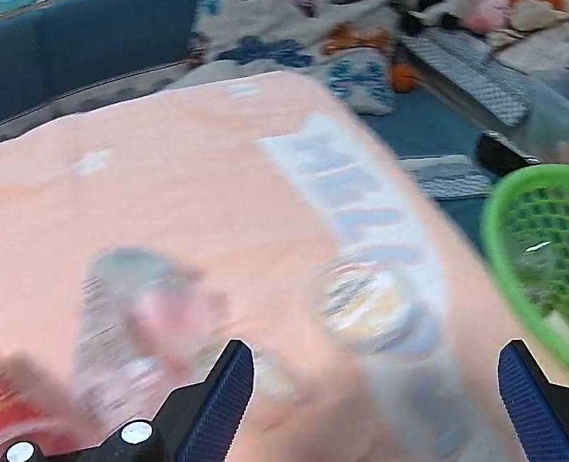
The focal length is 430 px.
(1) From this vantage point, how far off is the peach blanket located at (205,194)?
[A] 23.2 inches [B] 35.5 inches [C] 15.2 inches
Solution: [C]
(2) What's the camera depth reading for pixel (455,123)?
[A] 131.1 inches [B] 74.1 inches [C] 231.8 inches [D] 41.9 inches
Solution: [D]
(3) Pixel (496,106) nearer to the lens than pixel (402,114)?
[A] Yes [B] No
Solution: [A]
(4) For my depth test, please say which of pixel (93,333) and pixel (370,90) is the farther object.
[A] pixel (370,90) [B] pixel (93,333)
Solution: [A]
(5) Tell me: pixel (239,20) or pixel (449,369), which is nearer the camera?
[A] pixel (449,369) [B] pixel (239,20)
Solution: [A]
